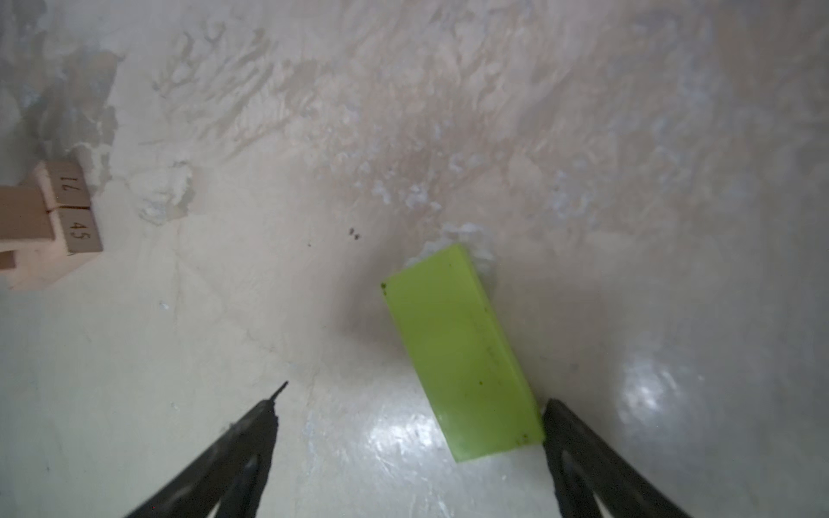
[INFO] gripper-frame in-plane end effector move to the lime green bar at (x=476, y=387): right: 0.022 meters; up: 0.012 meters
